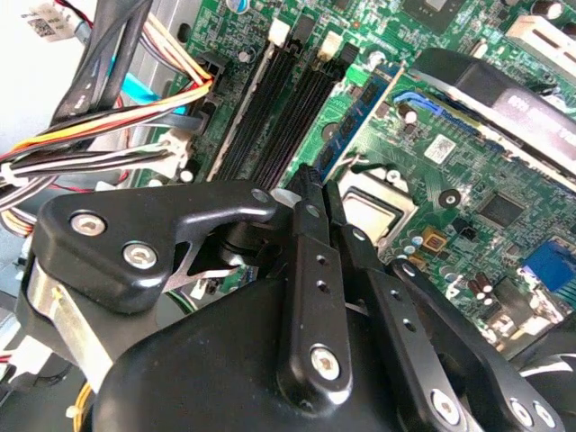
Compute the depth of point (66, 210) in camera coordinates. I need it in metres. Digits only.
0.074
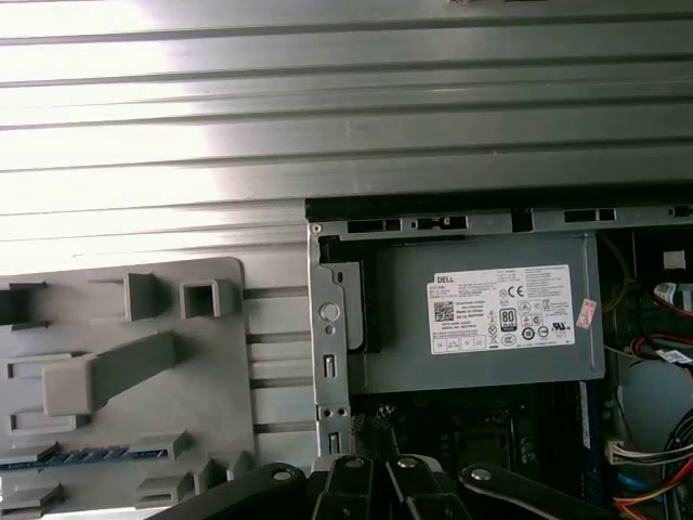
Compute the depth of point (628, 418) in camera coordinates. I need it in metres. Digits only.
0.372
